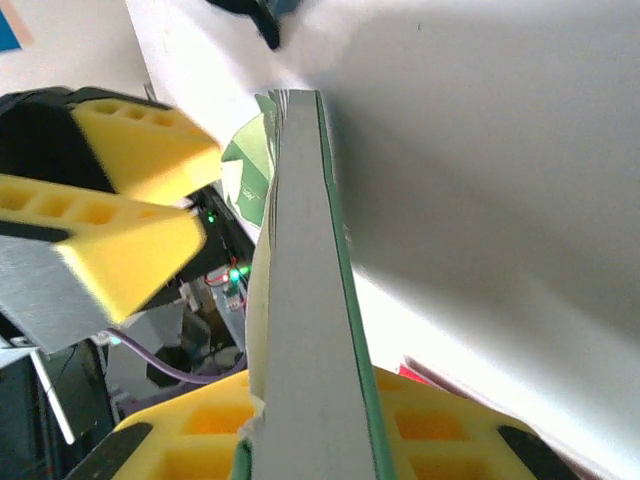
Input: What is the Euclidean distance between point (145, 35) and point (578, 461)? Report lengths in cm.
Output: 49.6 centimetres
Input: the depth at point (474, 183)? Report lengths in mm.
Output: 97 millimetres
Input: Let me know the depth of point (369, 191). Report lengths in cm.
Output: 14.3 centimetres
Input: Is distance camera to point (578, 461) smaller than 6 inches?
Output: yep
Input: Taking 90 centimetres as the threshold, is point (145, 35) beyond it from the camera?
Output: nope
